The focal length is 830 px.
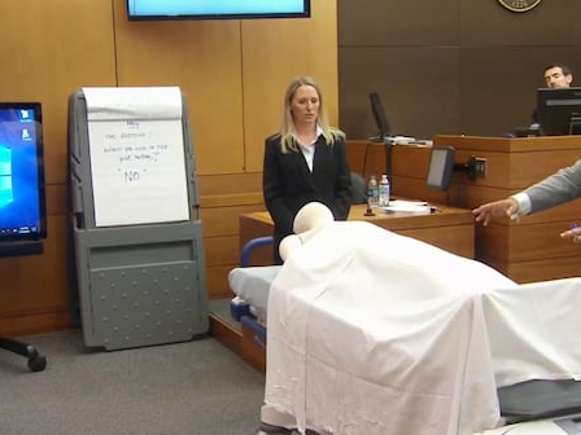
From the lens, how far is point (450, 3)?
6.83 metres

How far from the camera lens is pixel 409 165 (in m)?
5.24

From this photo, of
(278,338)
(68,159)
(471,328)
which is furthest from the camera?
(68,159)

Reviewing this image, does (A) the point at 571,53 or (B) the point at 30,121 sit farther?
(A) the point at 571,53

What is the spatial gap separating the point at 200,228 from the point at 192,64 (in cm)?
118

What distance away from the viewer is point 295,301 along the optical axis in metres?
2.50

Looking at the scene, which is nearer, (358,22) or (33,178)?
(33,178)

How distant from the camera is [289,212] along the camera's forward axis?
4029 mm

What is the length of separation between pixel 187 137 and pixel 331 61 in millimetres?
1383

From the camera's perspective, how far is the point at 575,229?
101 inches

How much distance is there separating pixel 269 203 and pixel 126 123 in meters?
1.25

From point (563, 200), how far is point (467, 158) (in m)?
1.55

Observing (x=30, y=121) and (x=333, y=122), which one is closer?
(x=30, y=121)

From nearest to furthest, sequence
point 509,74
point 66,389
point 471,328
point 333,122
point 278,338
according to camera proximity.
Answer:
point 471,328 → point 278,338 → point 66,389 → point 333,122 → point 509,74

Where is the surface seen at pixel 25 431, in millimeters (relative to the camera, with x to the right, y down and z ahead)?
(-1153, 933, 3649)

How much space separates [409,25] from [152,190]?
115 inches

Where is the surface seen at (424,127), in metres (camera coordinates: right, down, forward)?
(1.12, -0.75, 6.91)

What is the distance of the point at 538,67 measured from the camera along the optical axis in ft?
23.6

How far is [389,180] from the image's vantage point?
5.44 m

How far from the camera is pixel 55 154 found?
5.20 metres

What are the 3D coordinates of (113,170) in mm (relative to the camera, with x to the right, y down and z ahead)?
(-1019, -272, 4818)

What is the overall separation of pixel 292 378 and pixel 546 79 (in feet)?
16.3

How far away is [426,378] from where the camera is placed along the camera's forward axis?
6.49ft
